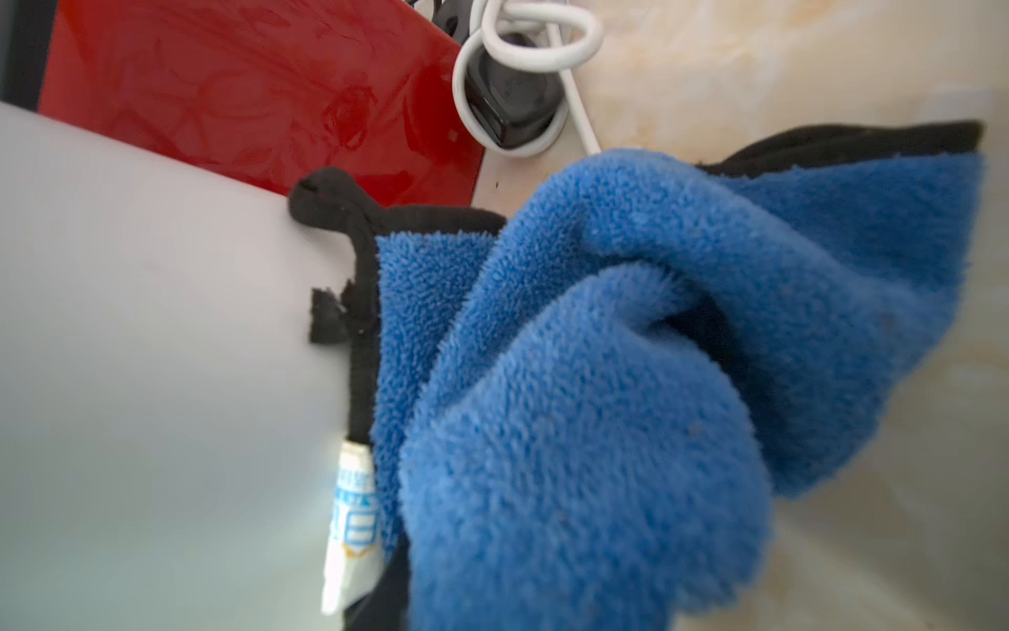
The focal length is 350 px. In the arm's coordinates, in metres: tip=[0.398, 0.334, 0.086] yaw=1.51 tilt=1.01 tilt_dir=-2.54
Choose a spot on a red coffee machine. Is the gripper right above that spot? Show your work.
Red coffee machine: at (261, 98)
Going straight down, the gripper lands at: (615, 473)
Gap right in the picture ≈ -0.094 m
Gap up in the picture ≈ 0.149 m
Picture right, in the arm's axes = (cos(yaw), sin(yaw)) = (cos(1.51), sin(1.51)) = (0.061, 0.998)
Picture up, in the arm's axes = (-sin(yaw), cos(yaw)) = (-0.998, 0.061)
Move = gap right × picture right + gap up × picture up = -0.094 × (0.061, 0.998) + 0.149 × (-0.998, 0.061) = (-0.154, -0.085) m
Goal = tip + move = (0.398, 0.334) + (-0.154, -0.085) = (0.244, 0.249) m
Distance to move = √((-0.154)² + (-0.085)²) = 0.176 m
Lined up (within 0.02 m)? 0.176 ≥ 0.02, so no
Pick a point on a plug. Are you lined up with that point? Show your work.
Plug: at (508, 109)
Going straight down, the gripper lands at: (615, 473)
Gap right in the picture ≈ -0.024 m
Gap up in the picture ≈ 0.157 m
Picture right, in the arm's axes = (cos(yaw), sin(yaw)) = (cos(1.51), sin(1.51)) = (0.061, 0.998)
Picture up, in the arm's axes = (-sin(yaw), cos(yaw)) = (-0.998, 0.061)
Move = gap right × picture right + gap up × picture up = -0.024 × (0.061, 0.998) + 0.157 × (-0.998, 0.061) = (-0.158, -0.014) m
Goal = tip + move = (0.398, 0.334) + (-0.158, -0.014) = (0.240, 0.320) m
Distance to move = √((-0.158)² + (-0.014)²) = 0.159 m
Lined up (within 0.02 m)? 0.159 ≥ 0.02, so no
